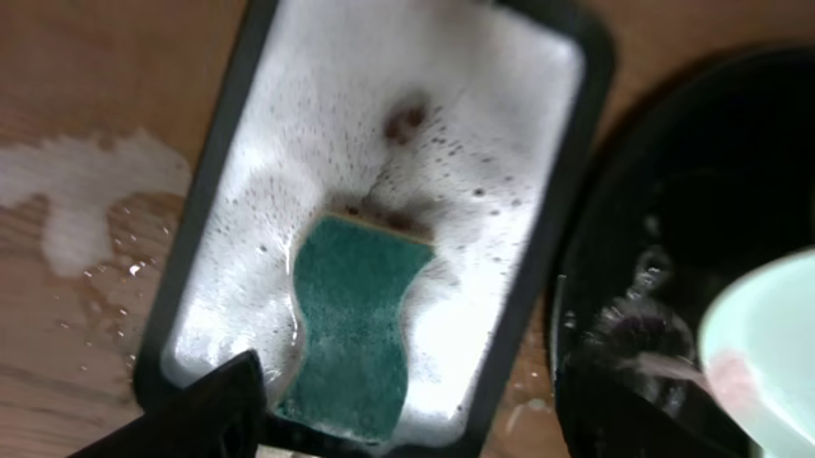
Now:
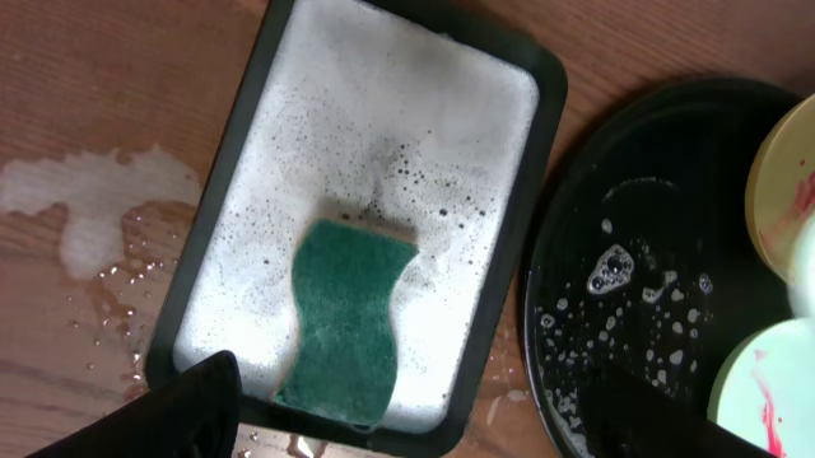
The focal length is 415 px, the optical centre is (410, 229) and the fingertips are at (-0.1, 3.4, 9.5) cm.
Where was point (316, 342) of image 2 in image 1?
[320, 352]
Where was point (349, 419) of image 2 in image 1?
[355, 435]
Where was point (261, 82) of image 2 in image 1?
[257, 46]
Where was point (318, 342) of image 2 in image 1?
[323, 352]
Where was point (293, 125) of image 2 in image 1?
[295, 90]
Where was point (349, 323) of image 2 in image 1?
[355, 334]
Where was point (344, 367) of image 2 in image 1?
[350, 380]
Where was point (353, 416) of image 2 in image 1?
[359, 433]
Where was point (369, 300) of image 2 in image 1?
[377, 308]
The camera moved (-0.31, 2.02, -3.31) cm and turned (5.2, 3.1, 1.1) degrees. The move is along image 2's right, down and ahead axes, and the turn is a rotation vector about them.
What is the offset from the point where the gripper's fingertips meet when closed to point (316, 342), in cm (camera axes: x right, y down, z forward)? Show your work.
Same point in image 1: (320, 352)
Lens distortion: small
With the camera's turn undone = (320, 352) rotated by (-5.2, -3.1, -1.1) degrees = (296, 398)
Disparity in y = 398 - 342 = 56 px
Pixels from centre = 398 - 229 = 169 px
Depth = (focal length * move down - pixels from centre * move ahead) / disparity = (415 * 2.02 - 169 * (-3.31)) / 56 = (838.3 - (-559.39)) / 56 = 1397.69 / 56 = 25.0 cm
Right of the camera = (x - centre x) * depth / focal length = (316 - 410) * 25.0 / 415 = -5.7 cm
Down from the camera = (y - centre y) * depth / focal length = (342 - 229) * 25.0 / 415 = 6.8 cm
From the fingertips = (right, down, depth) - fingertips = (-5.7, 6.8, 25.0) - (-0.1, 3.4, 9.5) = (-5.6, 3.4, 15.5) cm
Is that point where the fingertips would close? no
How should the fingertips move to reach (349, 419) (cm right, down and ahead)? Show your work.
Same point in image 1: (355, 435)
Lens distortion: small
With the camera's turn undone = (355, 435) rotated by (-5.2, -3.1, -1.1) degrees = (333, 488)
Disparity in y = 488 - 419 = 69 px
Pixels from centre = 488 - 229 = 259 px
Depth = (focal length * move down - pixels from centre * move ahead) / disparity = (415 * 2.02 - 259 * (-3.31)) / 69 = (838.3 - (-857.29)) / 69 = 1695.59 / 69 = 24.6 cm
Right of the camera = (x - centre x) * depth / focal length = (349 - 410) * 24.6 / 415 = -3.6 cm
Down from the camera = (y - centre y) * depth / focal length = (419 - 229) * 24.6 / 415 = 11.3 cm
From the fingertips = (right, down, depth) - fingertips = (-3.6, 11.3, 24.6) - (-0.1, 3.4, 9.5) = (-3.5, 7.9, 15.1) cm
Is that point where the fingertips would close? no
